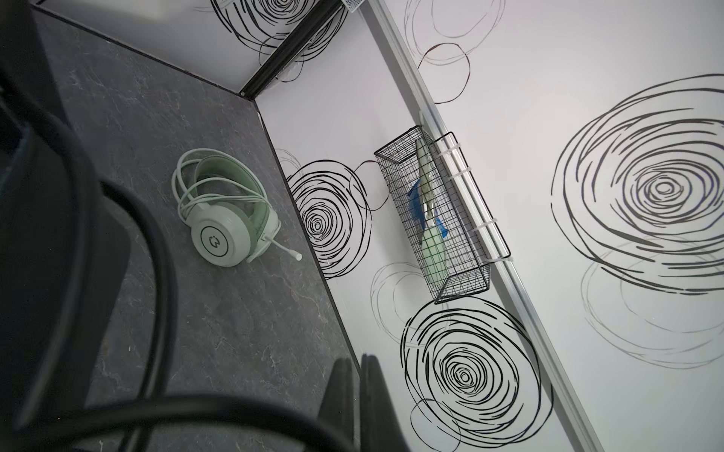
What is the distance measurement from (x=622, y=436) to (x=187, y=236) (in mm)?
842

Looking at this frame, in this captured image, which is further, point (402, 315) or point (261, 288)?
point (402, 315)

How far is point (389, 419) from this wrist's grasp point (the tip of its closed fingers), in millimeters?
33

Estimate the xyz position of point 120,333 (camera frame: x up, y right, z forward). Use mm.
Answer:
(-128, -291, 315)

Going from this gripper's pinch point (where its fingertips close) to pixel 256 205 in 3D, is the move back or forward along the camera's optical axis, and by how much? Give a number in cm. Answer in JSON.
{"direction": "forward", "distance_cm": 38.8}

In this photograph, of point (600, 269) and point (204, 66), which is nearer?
point (600, 269)

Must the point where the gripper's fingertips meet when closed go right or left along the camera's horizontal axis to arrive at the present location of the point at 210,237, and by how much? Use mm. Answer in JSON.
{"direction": "left", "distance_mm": 230}

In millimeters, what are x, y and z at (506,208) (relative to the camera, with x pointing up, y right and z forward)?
(31, 312, 515)

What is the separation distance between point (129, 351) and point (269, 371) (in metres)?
0.214

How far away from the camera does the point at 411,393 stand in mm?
639

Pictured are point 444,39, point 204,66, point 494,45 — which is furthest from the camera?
point 204,66

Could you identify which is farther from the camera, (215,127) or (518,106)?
(215,127)

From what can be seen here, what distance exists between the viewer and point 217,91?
2.082 ft

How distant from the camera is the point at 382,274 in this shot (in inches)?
26.00

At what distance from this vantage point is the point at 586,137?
451 mm

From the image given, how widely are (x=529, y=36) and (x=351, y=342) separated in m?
0.759

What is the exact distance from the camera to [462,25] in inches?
20.90

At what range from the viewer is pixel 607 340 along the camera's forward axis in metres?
0.458

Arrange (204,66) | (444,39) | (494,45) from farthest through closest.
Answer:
1. (204,66)
2. (444,39)
3. (494,45)

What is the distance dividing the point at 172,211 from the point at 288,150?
39.7cm

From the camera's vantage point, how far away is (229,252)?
411 millimetres

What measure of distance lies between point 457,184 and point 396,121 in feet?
0.704

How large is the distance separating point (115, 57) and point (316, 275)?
0.565 metres

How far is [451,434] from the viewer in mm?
603

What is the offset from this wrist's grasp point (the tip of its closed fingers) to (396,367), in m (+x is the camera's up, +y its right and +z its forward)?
(-0.295, 0.110, 0.559)

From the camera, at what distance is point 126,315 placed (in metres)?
0.327

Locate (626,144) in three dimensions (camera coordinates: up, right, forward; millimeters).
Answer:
(127, 462, 428)
